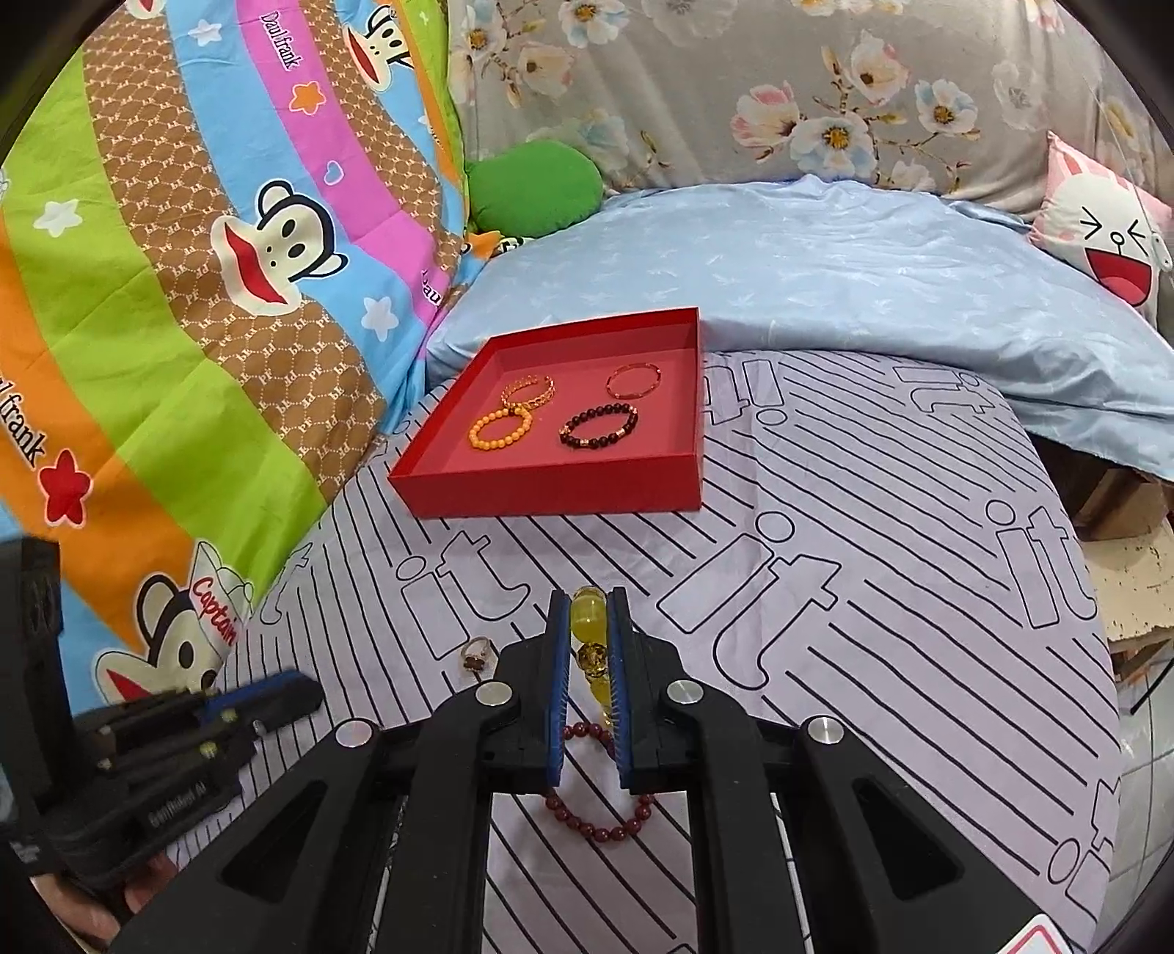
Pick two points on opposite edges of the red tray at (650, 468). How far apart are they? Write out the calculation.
True span ≈ 24.8 cm
Opposite edges: (428, 417), (700, 409)
Span in pixels = sqrt((700 - 428)^2 + (417 - 409)^2) = 272 px
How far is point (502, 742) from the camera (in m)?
0.070
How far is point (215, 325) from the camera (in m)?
0.350
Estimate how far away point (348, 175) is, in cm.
48.4
